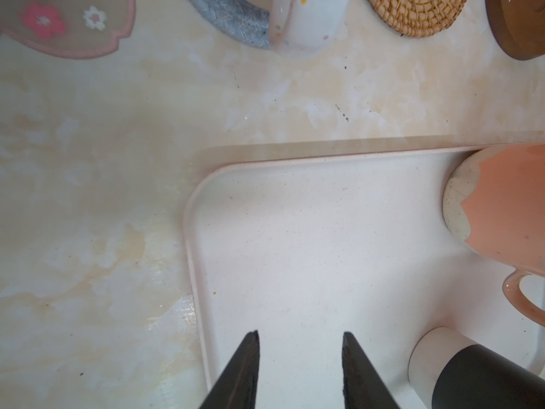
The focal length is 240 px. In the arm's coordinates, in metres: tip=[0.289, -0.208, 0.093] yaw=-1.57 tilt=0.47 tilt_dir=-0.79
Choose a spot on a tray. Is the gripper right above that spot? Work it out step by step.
Tray: pixel (324, 249)
Spot straight below the gripper: (263, 269)
Offset right in the image ≈ 0.047 m
Offset up in the image ≈ 0.009 m
Image right, in the arm's axes = (cos(yaw), sin(yaw)) = (cos(-1.57), sin(-1.57)) = (0.001, -1.000)
Image up, in the arm's axes = (-sin(yaw), cos(yaw)) = (1.000, 0.001)
Move = offset right × image right + offset up × image up = 0.047 × (0.001, -1.000) + 0.009 × (1.000, 0.001) = (0.009, -0.047) m
Goal = tip + move = (0.289, -0.208) + (0.009, -0.047) = (0.298, -0.255) m
Length of the move = √(0.009² + (-0.047)²) = 0.048 m
Lined up (within 0.02 m)? 0.048 ≥ 0.02, so no
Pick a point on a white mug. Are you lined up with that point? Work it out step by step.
White mug: pixel (303, 21)
Spot straight below the gripper: (263, 269)
Offset right in the image ≈ -0.002 m
Offset up in the image ≈ 0.107 m
Image right, in the arm's axes = (cos(yaw), sin(yaw)) = (cos(-1.57), sin(-1.57)) = (0.001, -1.000)
Image up, in the arm's axes = (-sin(yaw), cos(yaw)) = (1.000, 0.001)
Move = offset right × image right + offset up × image up = -0.002 × (0.001, -1.000) + 0.107 × (1.000, 0.001) = (0.107, 0.002) m
Goal = tip + move = (0.289, -0.208) + (0.107, 0.002) = (0.396, -0.206) m
Length of the move = √(0.107² + 0.002²) = 0.107 m
Lined up (within 0.02 m)? 0.107 ≥ 0.02, so no
